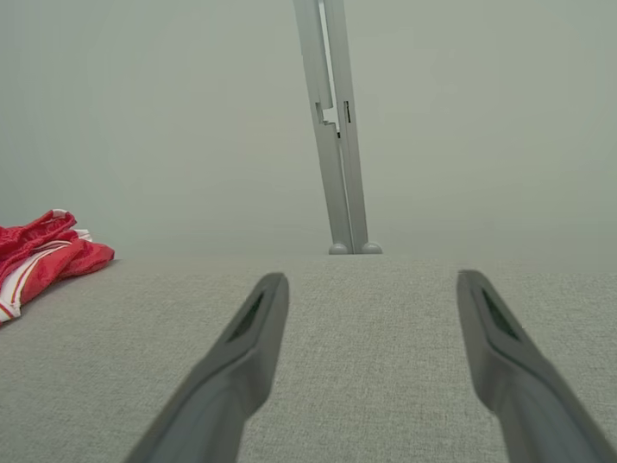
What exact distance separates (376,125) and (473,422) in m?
0.559

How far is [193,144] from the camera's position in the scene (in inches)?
33.15

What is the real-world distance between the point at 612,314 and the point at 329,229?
1.830 feet

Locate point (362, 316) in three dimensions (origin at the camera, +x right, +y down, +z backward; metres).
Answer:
(0.046, 0.073, -0.359)

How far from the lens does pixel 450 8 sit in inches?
24.24

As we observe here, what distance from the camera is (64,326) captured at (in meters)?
0.436

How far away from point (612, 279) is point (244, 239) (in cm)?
67.5

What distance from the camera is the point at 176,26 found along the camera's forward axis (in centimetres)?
75.8

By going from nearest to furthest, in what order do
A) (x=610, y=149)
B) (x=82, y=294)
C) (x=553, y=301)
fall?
(x=553, y=301) → (x=82, y=294) → (x=610, y=149)

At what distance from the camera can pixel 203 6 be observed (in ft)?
2.395

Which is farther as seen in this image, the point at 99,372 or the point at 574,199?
the point at 574,199

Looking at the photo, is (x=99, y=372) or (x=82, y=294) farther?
(x=82, y=294)

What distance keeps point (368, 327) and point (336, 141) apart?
18.54 inches

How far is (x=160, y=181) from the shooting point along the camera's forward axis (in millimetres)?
902

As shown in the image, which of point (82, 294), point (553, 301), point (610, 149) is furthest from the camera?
point (610, 149)

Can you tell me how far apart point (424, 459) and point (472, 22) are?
606mm

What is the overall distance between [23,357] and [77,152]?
64.5 centimetres

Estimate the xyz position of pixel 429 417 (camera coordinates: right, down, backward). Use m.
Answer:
(0.074, 0.114, -0.250)

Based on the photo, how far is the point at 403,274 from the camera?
425mm

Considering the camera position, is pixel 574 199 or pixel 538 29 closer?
pixel 538 29

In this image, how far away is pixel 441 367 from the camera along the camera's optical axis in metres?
0.286

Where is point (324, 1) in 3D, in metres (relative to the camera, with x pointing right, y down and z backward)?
(0.026, -0.353, -0.668)

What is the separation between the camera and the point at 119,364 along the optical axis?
35.8 centimetres
